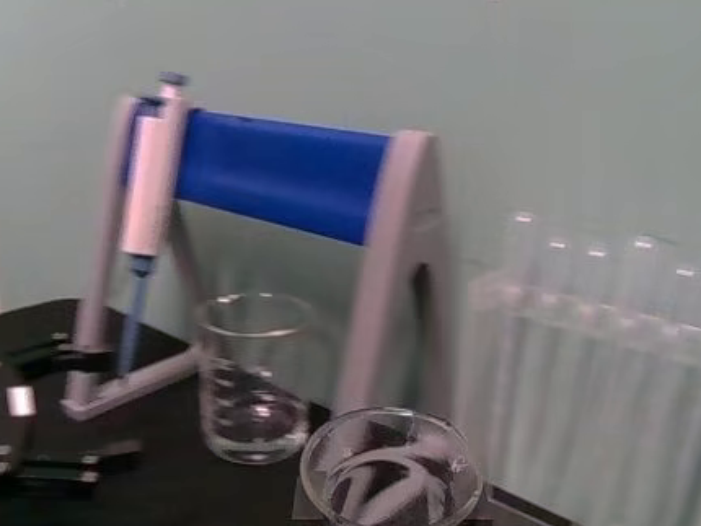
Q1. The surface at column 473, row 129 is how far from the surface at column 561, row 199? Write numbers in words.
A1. three inches

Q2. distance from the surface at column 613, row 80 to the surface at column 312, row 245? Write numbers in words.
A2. eleven inches

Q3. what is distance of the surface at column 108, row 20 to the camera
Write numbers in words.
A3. twenty-six inches

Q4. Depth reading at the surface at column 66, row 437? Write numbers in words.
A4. twenty-one inches

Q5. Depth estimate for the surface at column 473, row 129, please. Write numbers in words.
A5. eighteen inches

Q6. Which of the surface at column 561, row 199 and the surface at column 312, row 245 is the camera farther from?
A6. the surface at column 312, row 245

